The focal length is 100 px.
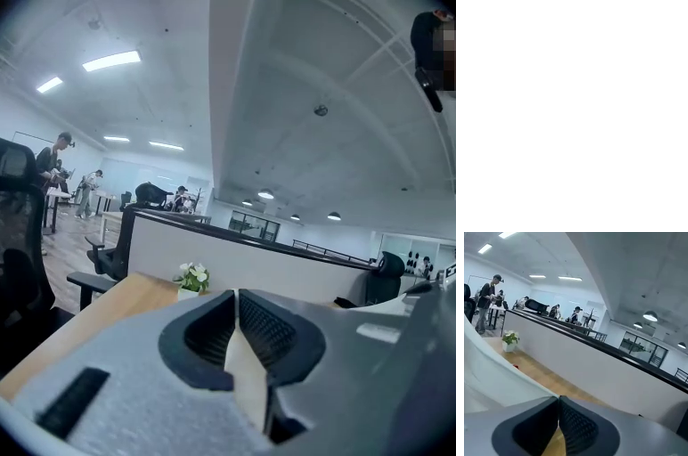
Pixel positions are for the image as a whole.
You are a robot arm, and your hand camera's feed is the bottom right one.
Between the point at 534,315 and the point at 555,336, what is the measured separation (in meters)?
0.328

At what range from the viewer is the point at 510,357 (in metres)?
0.558

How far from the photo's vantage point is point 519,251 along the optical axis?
3.404 metres

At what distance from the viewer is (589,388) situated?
529mm

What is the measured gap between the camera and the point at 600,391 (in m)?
0.509

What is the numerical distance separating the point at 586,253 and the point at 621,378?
1.841 m

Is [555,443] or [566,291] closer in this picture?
[555,443]

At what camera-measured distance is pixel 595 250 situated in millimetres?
1410

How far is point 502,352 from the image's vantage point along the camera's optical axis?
555 mm

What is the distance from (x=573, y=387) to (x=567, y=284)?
5.824 m

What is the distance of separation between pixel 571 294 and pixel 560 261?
5.703 ft

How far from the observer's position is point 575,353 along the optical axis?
0.549 m

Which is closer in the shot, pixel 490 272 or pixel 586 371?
pixel 586 371

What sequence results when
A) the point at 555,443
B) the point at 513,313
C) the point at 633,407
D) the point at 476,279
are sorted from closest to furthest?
the point at 555,443 < the point at 633,407 < the point at 513,313 < the point at 476,279

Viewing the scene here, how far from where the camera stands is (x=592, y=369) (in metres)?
0.520

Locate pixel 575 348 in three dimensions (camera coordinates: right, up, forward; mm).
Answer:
(-3, -25, 548)

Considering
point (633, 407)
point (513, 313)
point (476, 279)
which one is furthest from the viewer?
point (476, 279)

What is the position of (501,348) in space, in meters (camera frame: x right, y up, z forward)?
(-0.506, -0.028, 0.601)

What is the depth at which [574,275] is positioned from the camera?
490.3 centimetres

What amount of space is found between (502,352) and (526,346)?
0.171 metres

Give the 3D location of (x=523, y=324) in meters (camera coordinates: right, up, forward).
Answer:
(-0.375, 0.147, 0.684)

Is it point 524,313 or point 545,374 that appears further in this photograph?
point 524,313

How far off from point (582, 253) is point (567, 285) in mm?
4214
